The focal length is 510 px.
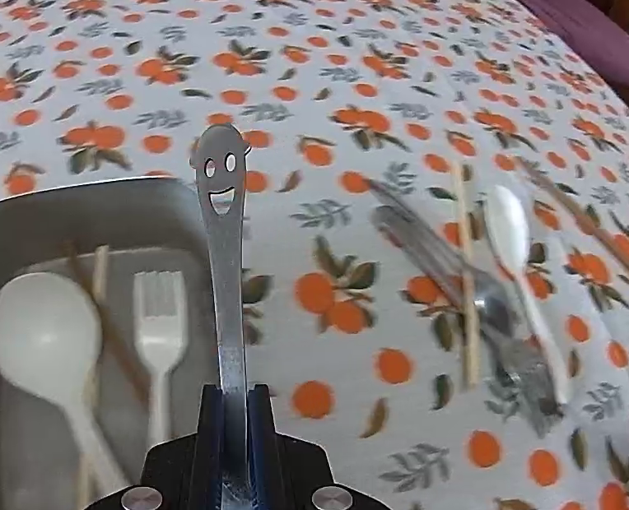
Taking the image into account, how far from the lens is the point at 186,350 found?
9.65 inches

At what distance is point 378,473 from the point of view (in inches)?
8.94

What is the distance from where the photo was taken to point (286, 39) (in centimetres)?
46.5

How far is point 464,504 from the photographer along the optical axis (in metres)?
0.22

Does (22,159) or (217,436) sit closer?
(217,436)

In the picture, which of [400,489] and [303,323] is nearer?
[400,489]

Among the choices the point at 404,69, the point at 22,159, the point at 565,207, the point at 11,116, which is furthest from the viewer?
the point at 404,69

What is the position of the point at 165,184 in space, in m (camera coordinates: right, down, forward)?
(-0.074, -0.036, 0.244)

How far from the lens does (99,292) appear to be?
25.4 cm

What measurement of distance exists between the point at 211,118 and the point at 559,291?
0.926 feet

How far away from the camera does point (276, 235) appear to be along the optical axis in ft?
1.00

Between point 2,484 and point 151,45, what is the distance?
38.7 cm

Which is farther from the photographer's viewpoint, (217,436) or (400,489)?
(400,489)

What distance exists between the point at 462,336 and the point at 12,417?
247mm

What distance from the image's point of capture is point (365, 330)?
0.906 feet

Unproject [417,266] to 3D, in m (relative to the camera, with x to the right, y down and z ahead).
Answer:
(0.065, 0.007, 0.313)

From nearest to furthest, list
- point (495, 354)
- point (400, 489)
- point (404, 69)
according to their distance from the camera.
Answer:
point (400, 489), point (495, 354), point (404, 69)

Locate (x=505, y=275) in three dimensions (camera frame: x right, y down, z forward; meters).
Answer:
(0.128, 0.013, 0.323)

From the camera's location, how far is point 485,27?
59.2cm

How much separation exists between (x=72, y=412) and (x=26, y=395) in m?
0.03

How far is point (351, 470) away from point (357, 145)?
238 millimetres

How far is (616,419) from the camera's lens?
0.883 ft

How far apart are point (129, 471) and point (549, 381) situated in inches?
9.40
